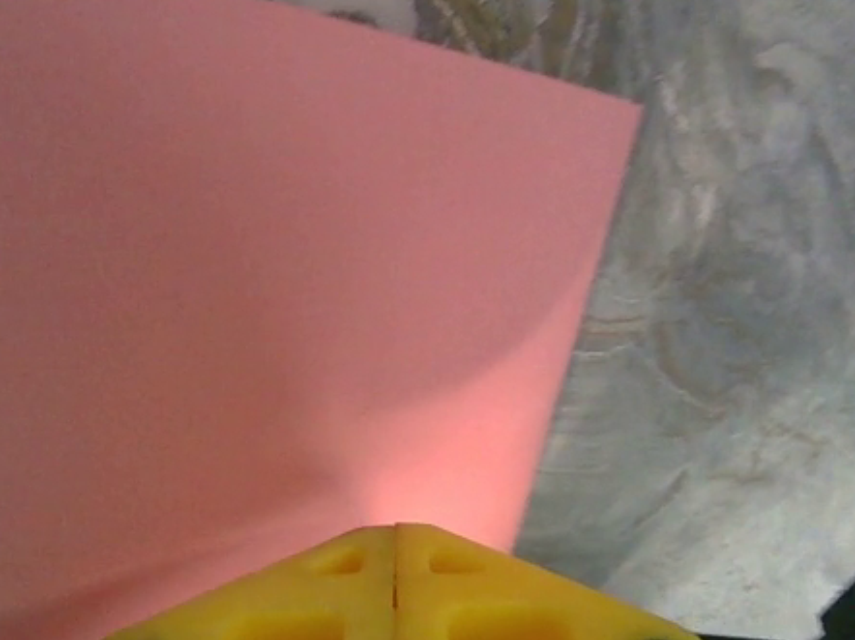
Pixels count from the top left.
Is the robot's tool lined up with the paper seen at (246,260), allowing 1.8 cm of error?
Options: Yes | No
No
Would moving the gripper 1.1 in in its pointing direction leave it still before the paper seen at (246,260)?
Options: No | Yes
No
